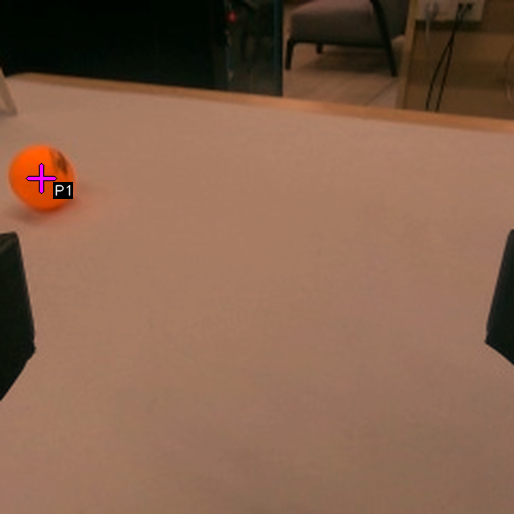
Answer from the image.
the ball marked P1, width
3.8 centimetres

